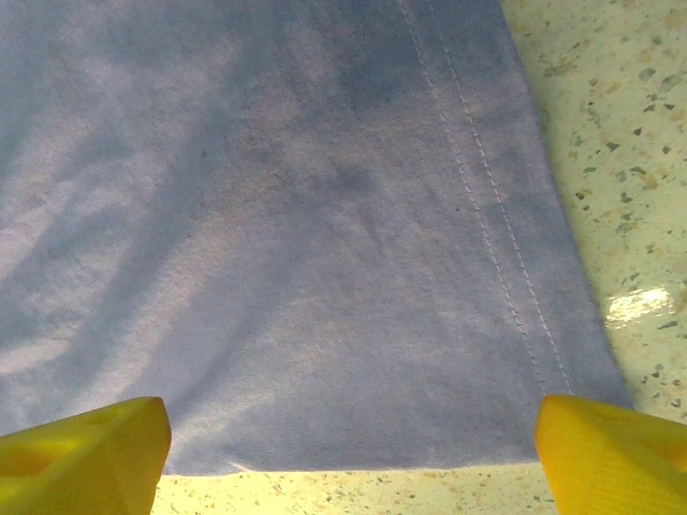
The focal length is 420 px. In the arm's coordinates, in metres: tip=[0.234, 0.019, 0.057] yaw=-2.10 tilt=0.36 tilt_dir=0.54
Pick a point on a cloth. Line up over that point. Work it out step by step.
Cloth: at (282, 219)
Going straight down, the gripper lands at: (397, 327)
Gap right in the picture ≈ -0.039 m
Gap up in the picture ≈ 0.033 m
Picture right, in the arm's axes = (cos(yaw), sin(yaw)) = (cos(-2.10), sin(-2.10)) = (-0.505, -0.863)
Picture up, in the arm's axes = (-sin(yaw), cos(yaw)) = (0.863, -0.505)
Move = gap right × picture right + gap up × picture up = -0.039 × (-0.505, -0.863) + 0.033 × (0.863, -0.505) = (0.048, 0.017) m
Goal = tip + move = (0.234, 0.019) + (0.048, 0.017) = (0.282, 0.036) m
Length of the move = √(0.048² + 0.017²) = 0.051 m
Lined up before moving (within 0.02 m)? 0.051 ≥ 0.02, so no
